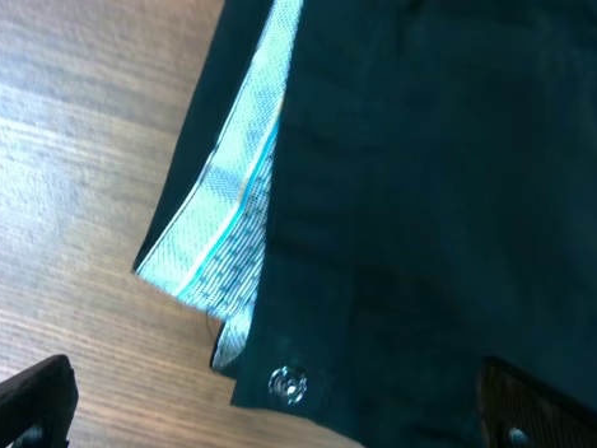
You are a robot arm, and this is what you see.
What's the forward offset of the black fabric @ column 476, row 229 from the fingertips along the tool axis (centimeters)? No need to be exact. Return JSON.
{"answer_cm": 12}
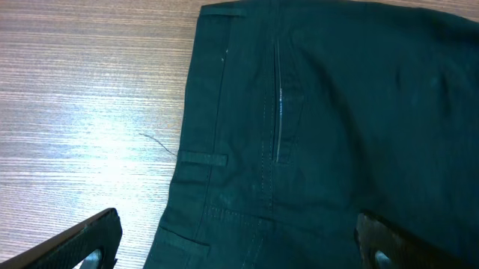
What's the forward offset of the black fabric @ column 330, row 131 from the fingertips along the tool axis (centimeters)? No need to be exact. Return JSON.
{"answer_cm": 16}
